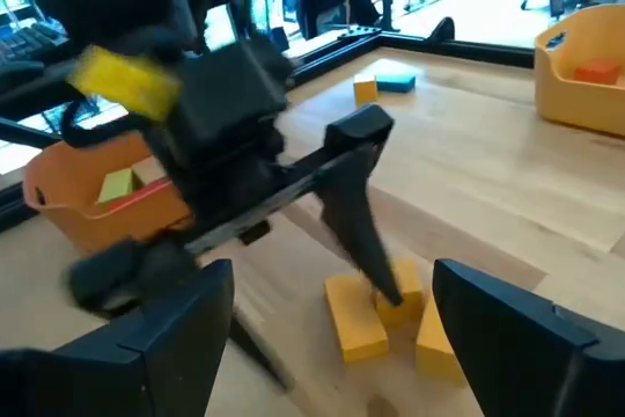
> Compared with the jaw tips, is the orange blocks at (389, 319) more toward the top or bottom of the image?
Bottom
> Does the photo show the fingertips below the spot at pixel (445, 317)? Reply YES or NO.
NO
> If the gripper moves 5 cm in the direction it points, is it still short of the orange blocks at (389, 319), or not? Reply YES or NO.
YES
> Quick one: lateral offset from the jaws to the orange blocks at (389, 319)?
Right by 0.046 m
